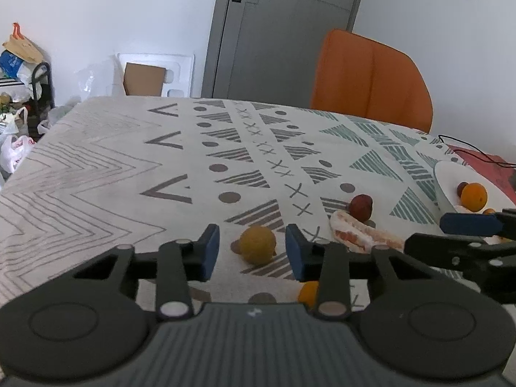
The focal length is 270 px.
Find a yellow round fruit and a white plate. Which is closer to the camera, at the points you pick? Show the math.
Yellow round fruit: pixel (258, 244), depth ≈ 17.3 cm
White plate: pixel (445, 178), depth ≈ 30.0 cm
Compare the depths: 17.3 < 30.0
Closer to the camera: yellow round fruit
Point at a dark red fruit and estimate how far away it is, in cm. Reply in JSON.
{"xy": [361, 207], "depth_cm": 23.4}
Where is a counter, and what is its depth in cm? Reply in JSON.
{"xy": [76, 178], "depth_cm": 20.5}
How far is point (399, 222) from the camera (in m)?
0.24
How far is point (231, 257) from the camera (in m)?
0.18
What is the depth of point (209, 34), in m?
1.40
